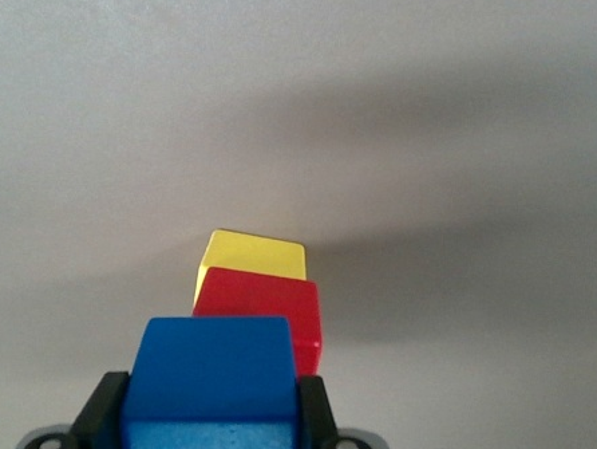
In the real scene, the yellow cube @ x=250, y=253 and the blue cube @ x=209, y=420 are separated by 12.1 cm, point to point.
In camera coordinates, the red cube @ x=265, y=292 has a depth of 21.4 cm.
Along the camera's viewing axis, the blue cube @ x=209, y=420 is 13.4 cm out.
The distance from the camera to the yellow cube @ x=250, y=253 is 24.9 cm.
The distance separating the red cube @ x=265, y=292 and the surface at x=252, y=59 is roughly 11.0 cm.
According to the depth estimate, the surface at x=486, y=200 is 27.0 cm from the camera.
